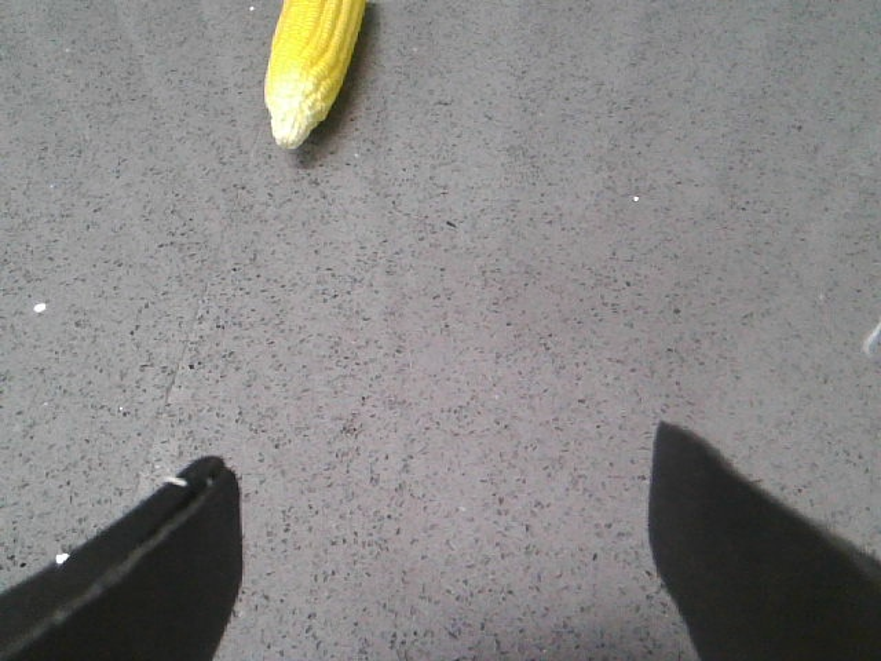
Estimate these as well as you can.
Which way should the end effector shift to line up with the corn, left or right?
Left

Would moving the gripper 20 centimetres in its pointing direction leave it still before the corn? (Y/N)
Y

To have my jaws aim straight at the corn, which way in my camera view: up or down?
Up

